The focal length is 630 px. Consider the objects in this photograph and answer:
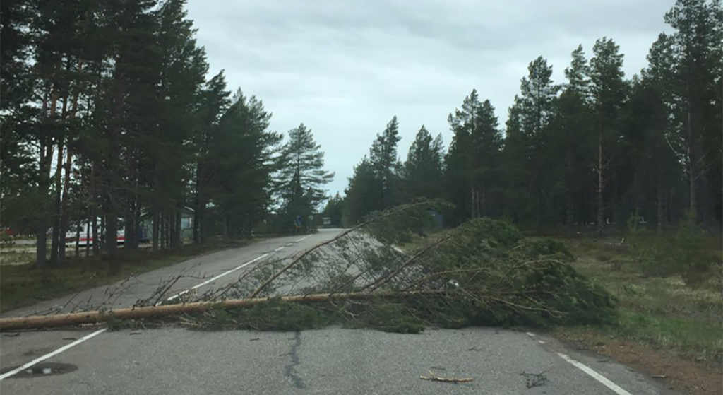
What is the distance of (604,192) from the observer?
67.4 metres

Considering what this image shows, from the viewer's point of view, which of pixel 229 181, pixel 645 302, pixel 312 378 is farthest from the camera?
pixel 229 181

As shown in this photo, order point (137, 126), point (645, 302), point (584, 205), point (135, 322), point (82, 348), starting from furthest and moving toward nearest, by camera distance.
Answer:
1. point (584, 205)
2. point (137, 126)
3. point (645, 302)
4. point (135, 322)
5. point (82, 348)

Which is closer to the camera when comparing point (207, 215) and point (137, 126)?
point (137, 126)

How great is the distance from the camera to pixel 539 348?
8.84 metres

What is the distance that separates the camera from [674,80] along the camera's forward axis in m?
44.8

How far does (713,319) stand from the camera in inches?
456

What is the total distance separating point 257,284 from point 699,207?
190 feet

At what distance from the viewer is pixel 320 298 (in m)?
11.1

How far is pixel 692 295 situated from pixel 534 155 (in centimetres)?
4779

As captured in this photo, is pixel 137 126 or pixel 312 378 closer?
pixel 312 378

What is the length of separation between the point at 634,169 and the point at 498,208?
16.0 m

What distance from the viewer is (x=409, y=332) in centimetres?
1022

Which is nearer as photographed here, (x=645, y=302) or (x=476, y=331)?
(x=476, y=331)

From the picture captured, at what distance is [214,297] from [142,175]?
22734 mm

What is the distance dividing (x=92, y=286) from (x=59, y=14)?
8044mm

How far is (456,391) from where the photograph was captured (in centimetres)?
655

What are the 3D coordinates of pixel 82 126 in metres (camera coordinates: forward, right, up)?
(18.39, -8.12, 2.08)

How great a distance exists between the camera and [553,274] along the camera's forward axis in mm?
11023

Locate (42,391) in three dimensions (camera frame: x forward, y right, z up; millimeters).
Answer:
(6648, -3369, -2040)

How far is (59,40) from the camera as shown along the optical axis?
18922mm

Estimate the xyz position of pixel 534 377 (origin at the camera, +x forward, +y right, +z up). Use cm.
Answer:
(705, 193, -201)

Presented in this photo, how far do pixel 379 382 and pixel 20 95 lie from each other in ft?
49.8
